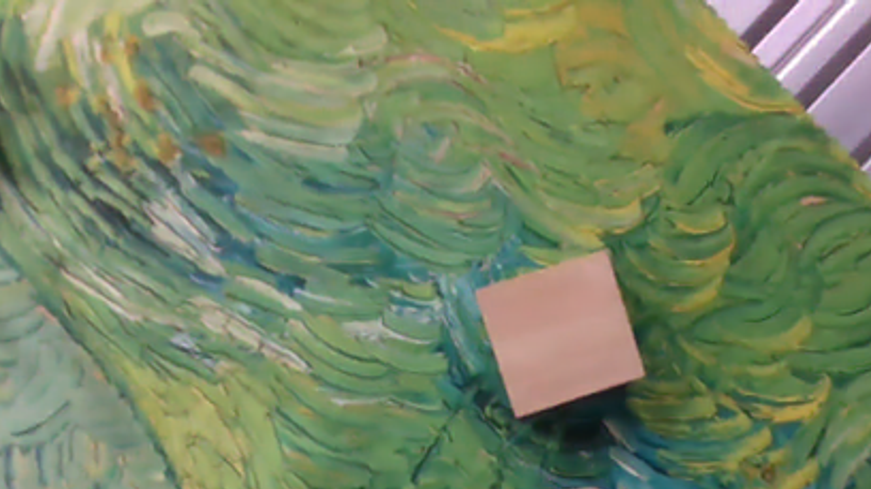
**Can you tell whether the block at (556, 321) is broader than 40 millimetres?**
yes

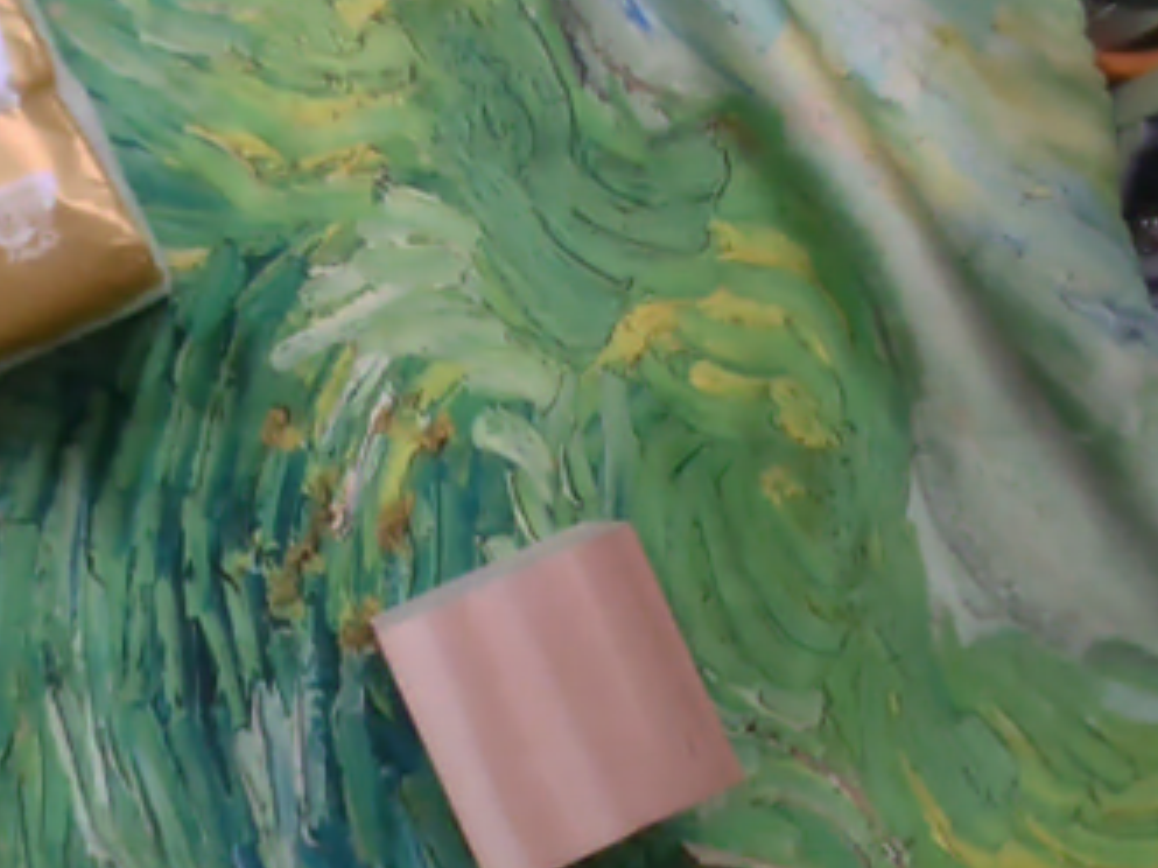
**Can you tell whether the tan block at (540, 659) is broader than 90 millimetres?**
no

